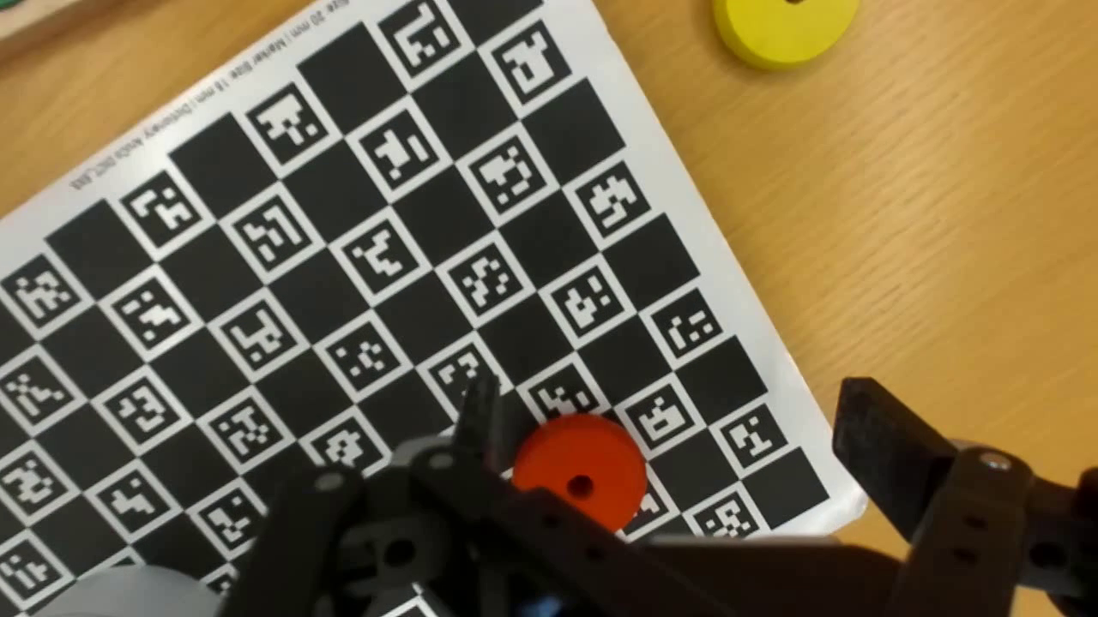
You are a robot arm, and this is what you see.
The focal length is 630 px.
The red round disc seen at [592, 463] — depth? around 6.7 in
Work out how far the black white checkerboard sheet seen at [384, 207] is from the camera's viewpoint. around 6.4 in
